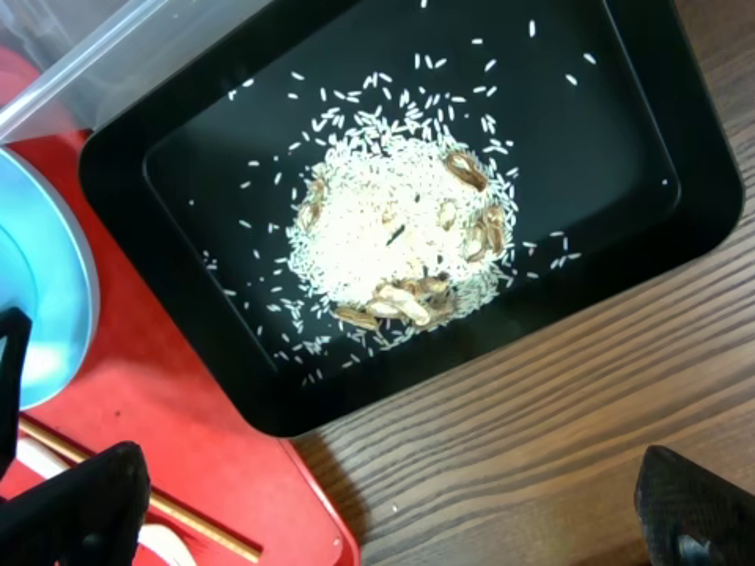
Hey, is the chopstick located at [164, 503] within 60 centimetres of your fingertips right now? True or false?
true
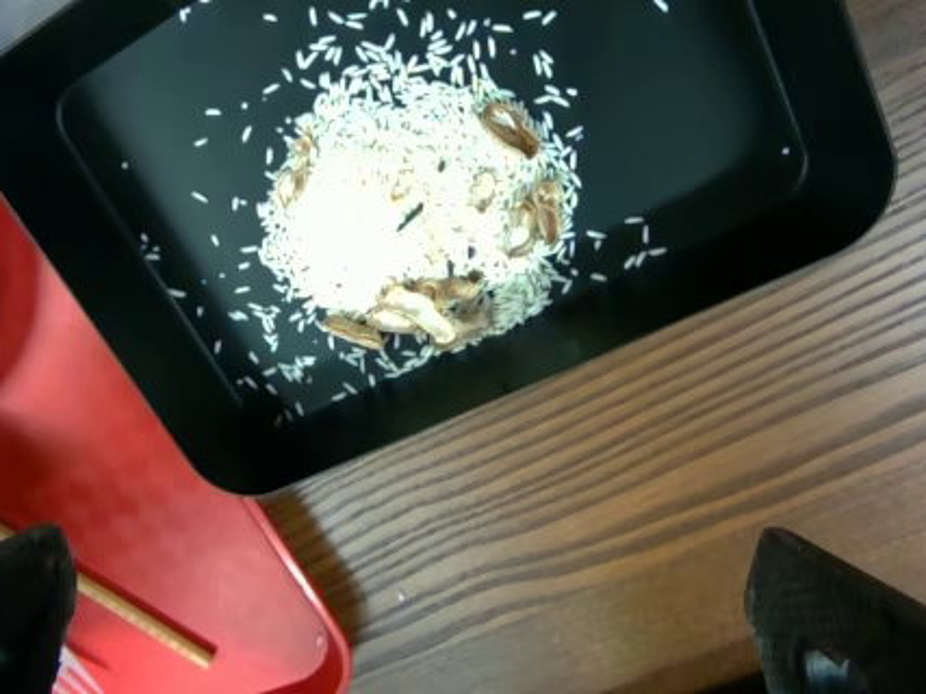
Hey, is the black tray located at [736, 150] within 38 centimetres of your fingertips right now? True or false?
true
